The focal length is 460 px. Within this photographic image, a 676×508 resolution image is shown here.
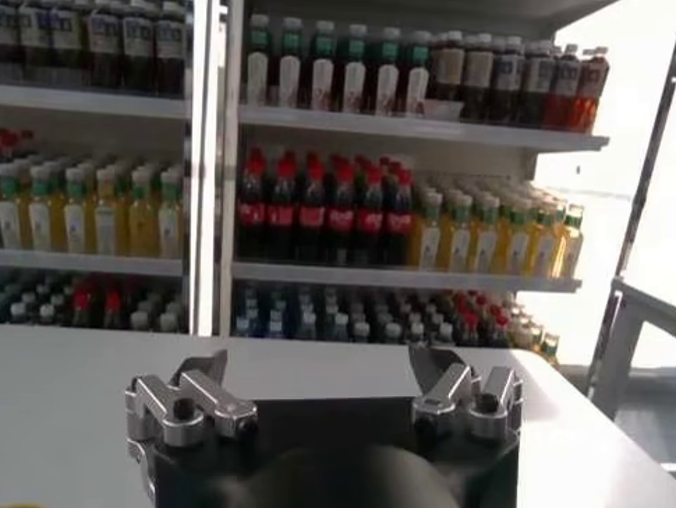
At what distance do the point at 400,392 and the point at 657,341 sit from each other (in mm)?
2211

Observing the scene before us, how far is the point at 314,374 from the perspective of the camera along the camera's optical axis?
1.682 feet

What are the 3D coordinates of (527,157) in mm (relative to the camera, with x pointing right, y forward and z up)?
(589, 1481, 302)

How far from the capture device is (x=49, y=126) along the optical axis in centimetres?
127.8

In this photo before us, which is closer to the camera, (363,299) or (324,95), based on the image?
(324,95)

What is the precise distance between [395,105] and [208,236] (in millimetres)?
532

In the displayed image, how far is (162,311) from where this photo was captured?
1171 millimetres

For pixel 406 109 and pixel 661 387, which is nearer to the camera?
pixel 406 109

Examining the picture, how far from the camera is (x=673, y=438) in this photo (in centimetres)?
187.1

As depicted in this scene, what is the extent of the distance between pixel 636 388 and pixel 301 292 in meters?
1.805

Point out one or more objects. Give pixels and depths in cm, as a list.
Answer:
- drink shelves [318,205]: 109.0 cm

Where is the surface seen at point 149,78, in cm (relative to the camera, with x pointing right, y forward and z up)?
(-42.5, 101.6, 39.4)

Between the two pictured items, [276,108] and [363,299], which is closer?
[276,108]

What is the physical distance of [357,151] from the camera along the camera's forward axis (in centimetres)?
140.4

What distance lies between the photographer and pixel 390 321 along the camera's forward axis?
1229mm

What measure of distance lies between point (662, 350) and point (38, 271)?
2566 millimetres

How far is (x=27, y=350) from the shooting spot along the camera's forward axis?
48.6 centimetres

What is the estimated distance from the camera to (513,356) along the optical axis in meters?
0.611
